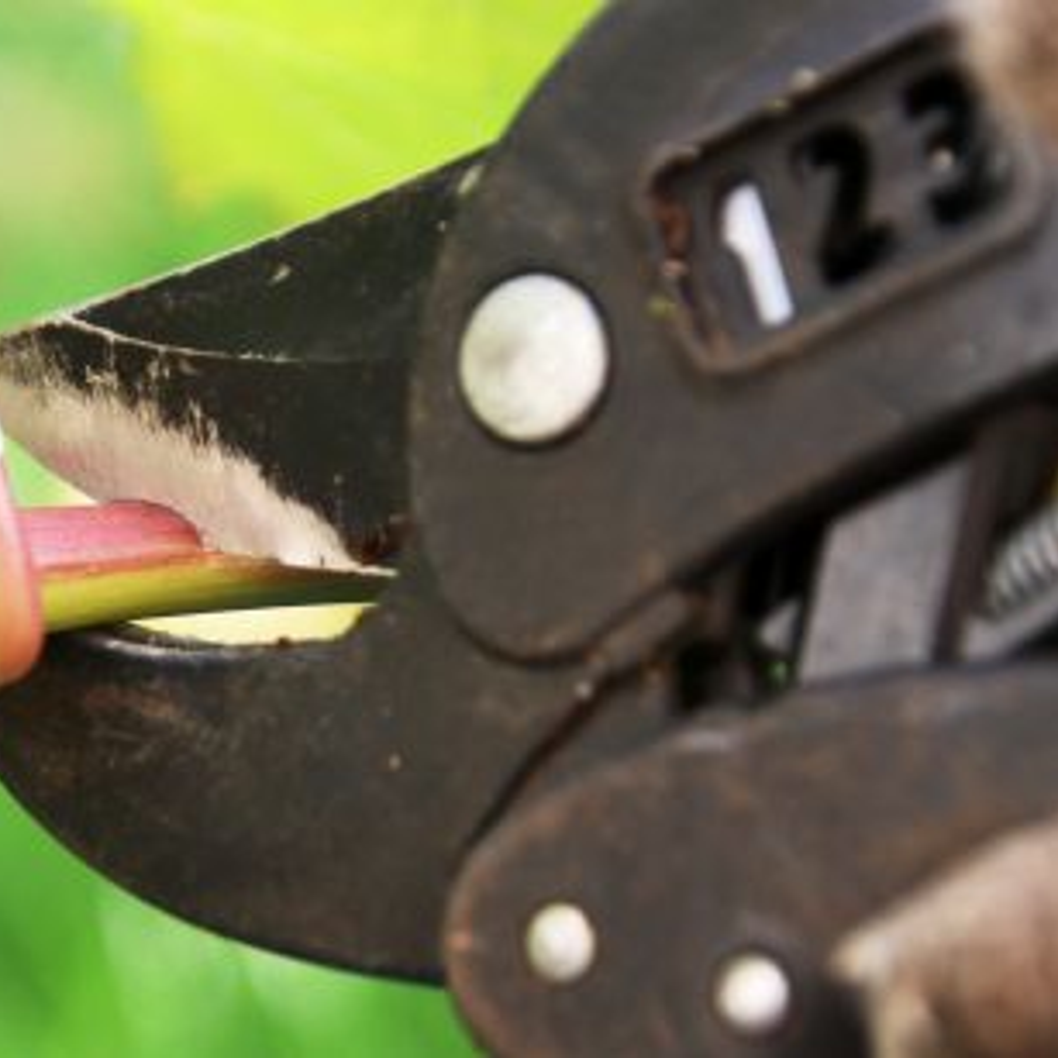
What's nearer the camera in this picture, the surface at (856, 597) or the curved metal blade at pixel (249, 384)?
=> The surface at (856, 597).
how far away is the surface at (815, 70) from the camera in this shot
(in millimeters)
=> 241 mm.
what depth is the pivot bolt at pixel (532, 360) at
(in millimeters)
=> 246 mm.
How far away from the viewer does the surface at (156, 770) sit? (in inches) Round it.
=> 11 in.
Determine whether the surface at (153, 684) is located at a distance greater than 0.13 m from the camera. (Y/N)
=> Y.
